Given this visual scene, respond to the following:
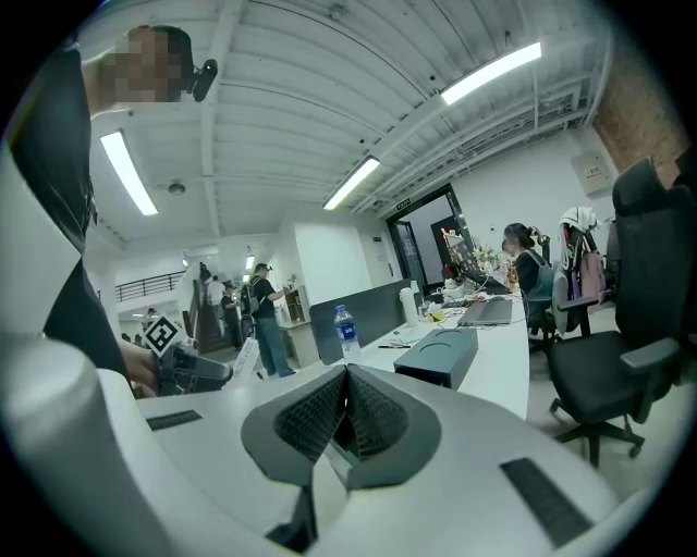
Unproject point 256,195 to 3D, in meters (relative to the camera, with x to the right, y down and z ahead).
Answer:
(-1.496, -1.361, 2.261)

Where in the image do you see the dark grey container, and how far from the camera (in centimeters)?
(441,357), 33.3 centimeters

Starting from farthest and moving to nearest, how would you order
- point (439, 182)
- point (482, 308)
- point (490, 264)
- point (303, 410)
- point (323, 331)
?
1. point (439, 182)
2. point (490, 264)
3. point (482, 308)
4. point (323, 331)
5. point (303, 410)

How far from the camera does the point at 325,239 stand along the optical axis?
2958 mm

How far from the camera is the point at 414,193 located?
3.12m

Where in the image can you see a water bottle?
[345, 333]

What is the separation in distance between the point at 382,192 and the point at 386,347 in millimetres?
3062

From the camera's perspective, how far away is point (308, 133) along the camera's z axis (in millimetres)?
1510

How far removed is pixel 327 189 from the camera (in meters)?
2.72

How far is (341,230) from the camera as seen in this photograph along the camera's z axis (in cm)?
321.3

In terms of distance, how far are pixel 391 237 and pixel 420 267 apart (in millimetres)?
1052

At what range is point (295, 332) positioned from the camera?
2.56 m

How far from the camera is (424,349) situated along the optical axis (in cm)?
40.0

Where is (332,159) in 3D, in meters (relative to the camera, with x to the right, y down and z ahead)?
(-0.250, -1.739, 2.054)

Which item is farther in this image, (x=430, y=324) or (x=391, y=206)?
(x=391, y=206)

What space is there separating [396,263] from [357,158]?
2.56 metres

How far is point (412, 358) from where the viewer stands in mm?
377

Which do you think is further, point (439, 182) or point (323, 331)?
point (439, 182)

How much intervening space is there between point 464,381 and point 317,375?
0.39m
